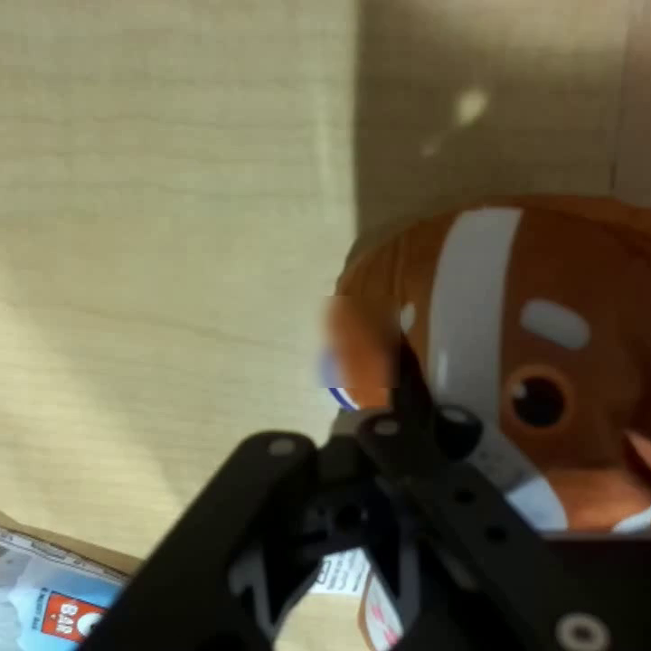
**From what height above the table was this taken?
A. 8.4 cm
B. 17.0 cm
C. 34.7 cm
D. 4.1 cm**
B

